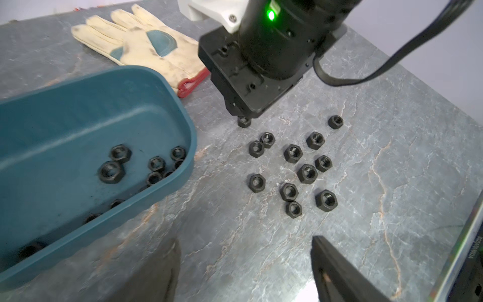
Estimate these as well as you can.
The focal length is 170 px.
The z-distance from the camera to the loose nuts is 261 mm.
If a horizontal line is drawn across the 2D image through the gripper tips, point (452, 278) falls below it.
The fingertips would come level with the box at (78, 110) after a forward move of 150 mm.
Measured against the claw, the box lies left.
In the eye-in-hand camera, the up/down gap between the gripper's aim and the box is 32 mm up.
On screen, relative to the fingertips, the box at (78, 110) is higher.
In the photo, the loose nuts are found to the right of the gripper.
